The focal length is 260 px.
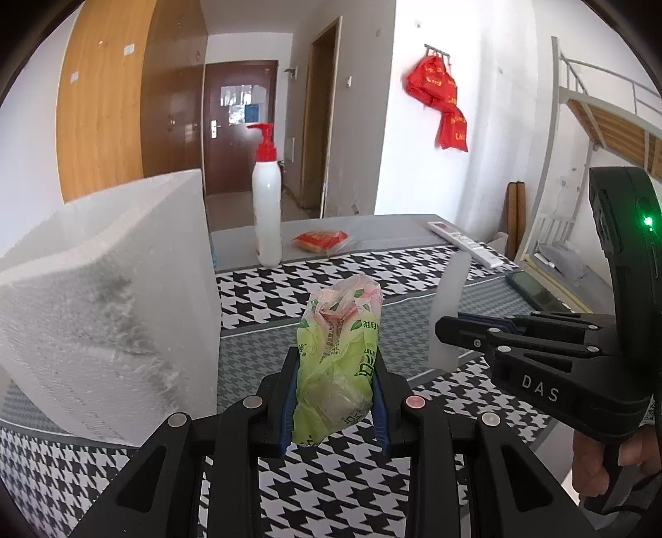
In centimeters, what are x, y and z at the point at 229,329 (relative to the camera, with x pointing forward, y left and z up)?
(25.3, 11.0, -4.3)

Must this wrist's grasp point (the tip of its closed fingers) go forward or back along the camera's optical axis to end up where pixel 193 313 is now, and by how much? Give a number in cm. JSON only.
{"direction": "forward", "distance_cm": 2.1}

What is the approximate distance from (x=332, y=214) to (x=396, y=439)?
6.807 ft

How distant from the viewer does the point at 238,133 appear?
292.7 centimetres

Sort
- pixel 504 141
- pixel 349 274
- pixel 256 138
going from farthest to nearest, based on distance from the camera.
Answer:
pixel 256 138 > pixel 504 141 > pixel 349 274

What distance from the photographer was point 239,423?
64 mm

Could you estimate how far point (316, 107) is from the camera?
2155 millimetres

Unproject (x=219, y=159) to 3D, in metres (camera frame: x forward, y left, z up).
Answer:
(3.032, 1.618, 1.824)

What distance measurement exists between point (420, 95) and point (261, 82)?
2.81 metres

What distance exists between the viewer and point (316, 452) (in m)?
0.16

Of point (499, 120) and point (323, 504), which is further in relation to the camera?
point (499, 120)

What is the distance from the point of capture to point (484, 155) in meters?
1.45

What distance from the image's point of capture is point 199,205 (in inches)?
7.01

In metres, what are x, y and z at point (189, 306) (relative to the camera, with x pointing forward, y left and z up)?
(0.144, 0.091, -0.012)

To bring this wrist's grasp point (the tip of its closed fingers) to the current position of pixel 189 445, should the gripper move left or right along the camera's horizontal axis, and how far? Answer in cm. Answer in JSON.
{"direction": "left", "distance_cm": 4.2}

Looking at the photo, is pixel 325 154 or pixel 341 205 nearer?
pixel 341 205

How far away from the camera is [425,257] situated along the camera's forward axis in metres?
0.42

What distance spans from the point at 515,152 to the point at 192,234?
2409 mm

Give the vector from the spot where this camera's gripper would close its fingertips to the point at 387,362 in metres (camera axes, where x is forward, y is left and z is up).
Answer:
(0.103, -0.053, -0.037)

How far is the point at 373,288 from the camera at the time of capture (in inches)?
5.00

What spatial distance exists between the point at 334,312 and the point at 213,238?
0.39 meters

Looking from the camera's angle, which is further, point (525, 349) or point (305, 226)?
point (305, 226)

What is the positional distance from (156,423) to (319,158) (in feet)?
9.23

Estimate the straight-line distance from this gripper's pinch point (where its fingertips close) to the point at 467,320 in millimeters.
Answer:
94

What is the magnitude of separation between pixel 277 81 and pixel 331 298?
3923 mm

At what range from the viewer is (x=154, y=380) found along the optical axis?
9.0 cm

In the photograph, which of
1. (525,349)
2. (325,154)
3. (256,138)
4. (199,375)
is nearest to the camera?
(525,349)
